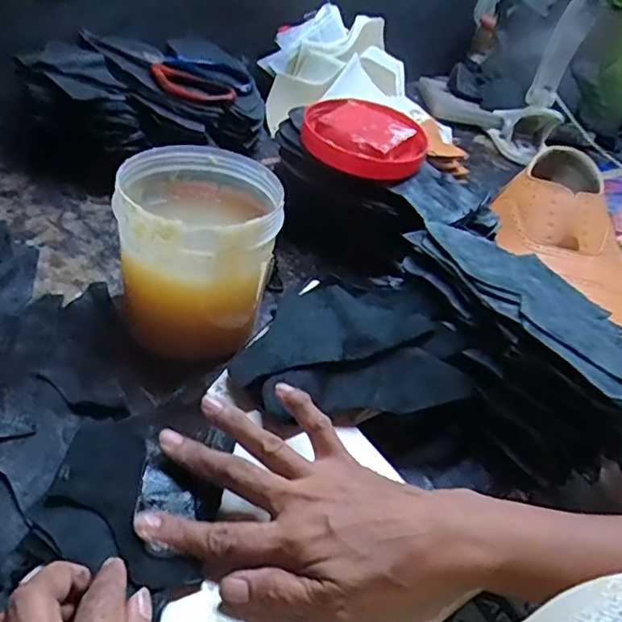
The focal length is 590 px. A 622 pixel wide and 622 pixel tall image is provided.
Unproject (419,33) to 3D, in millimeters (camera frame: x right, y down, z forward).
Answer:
(190, -486, 1032)

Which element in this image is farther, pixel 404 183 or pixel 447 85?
pixel 447 85

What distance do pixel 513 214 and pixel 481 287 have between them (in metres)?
0.28

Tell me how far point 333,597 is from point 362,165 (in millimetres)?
363

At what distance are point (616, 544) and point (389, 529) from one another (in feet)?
0.41

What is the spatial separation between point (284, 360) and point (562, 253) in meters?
0.38

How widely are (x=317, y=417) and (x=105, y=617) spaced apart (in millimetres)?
164

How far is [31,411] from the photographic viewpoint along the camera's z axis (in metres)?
0.39

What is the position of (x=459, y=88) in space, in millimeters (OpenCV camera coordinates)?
(260, -389, 1031)

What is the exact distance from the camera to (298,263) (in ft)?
1.97

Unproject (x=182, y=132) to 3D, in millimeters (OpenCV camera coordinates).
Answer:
(-129, -178, 590)

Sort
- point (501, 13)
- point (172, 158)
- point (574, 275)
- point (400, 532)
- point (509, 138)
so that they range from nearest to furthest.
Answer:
1. point (400, 532)
2. point (172, 158)
3. point (574, 275)
4. point (509, 138)
5. point (501, 13)

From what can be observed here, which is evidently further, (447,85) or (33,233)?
(447,85)

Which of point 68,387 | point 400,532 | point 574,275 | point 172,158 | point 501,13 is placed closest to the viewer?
point 400,532

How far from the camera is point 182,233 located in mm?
378

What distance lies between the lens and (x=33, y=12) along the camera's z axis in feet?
2.08

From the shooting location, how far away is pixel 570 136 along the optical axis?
94.8 cm

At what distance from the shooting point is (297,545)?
0.30 m

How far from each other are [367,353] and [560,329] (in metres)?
0.13

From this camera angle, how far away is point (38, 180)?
24.46 inches

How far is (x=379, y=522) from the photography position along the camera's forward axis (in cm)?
30.8

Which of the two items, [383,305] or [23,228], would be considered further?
[23,228]

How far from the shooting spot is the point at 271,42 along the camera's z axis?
2.646ft
